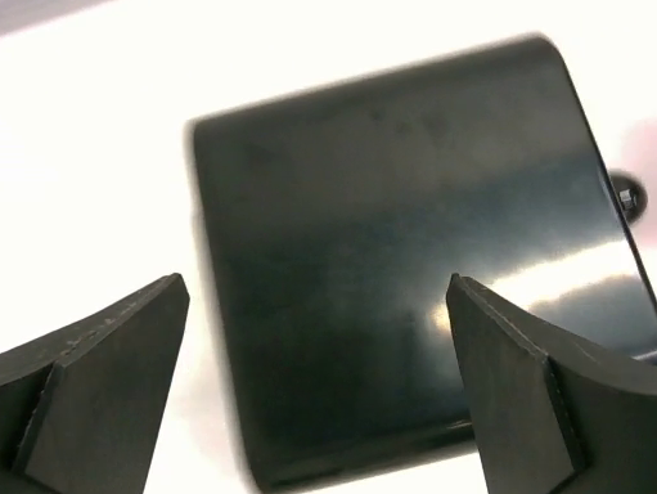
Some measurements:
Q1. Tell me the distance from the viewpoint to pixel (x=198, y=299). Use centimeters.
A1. Roughly 42.6 centimeters.

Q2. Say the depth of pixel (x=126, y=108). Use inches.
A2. Roughly 18.4 inches.

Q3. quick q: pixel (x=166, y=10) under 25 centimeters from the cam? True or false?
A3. False.

